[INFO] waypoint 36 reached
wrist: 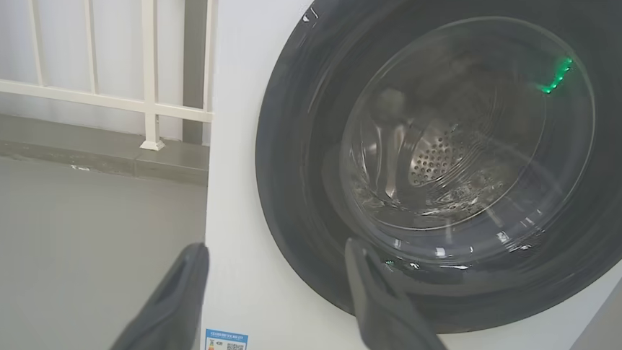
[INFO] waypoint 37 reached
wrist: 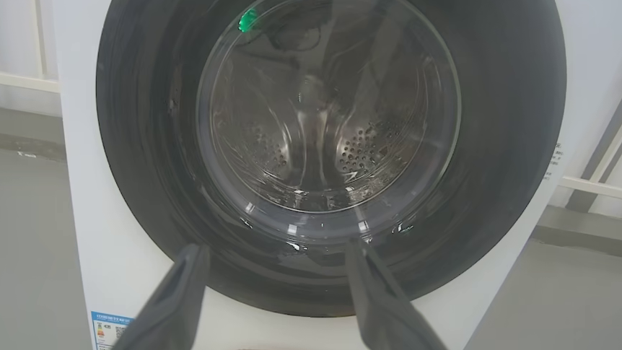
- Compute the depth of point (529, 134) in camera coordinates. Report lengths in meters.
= 0.374
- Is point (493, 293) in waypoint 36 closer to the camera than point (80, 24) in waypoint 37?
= No
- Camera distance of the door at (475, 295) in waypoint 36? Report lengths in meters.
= 0.467
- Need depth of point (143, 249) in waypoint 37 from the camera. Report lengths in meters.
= 0.444
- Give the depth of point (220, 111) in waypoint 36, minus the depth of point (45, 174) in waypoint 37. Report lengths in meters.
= -0.601
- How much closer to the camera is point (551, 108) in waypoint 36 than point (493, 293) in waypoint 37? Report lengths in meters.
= 0.078
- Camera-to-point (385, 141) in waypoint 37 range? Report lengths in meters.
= 0.442
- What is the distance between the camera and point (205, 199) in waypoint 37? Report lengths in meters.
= 0.416
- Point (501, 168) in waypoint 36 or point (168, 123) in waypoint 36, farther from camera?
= point (168, 123) in waypoint 36
